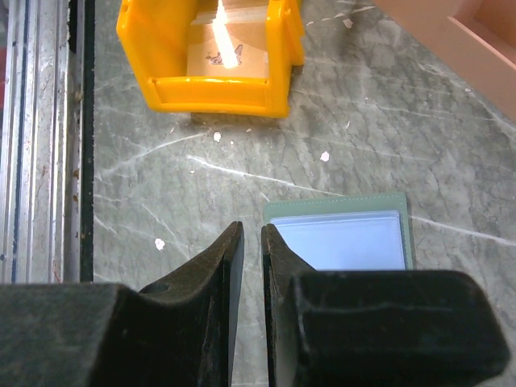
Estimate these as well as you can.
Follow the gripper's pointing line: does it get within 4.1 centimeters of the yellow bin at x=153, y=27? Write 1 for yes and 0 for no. 0
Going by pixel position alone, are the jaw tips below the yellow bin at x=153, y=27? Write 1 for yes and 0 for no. 1
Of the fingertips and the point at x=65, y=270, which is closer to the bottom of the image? the point at x=65, y=270
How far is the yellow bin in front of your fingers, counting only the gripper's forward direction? around 16.8 centimeters
